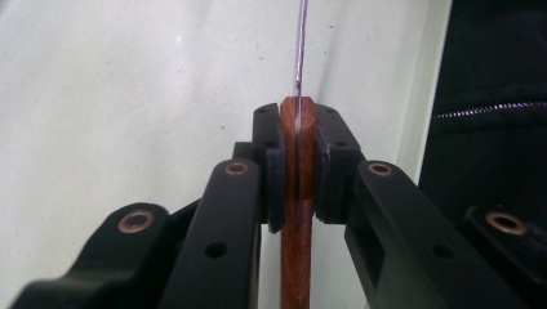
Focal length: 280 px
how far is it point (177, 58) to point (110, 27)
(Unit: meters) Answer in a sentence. My estimate is 0.044 m.
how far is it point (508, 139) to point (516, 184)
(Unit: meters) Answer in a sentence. My estimate is 0.028 m.
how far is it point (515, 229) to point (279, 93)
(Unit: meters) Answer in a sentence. My estimate is 0.134 m.
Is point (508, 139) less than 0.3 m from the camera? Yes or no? yes
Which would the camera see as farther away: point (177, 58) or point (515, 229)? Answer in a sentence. It would be point (177, 58).
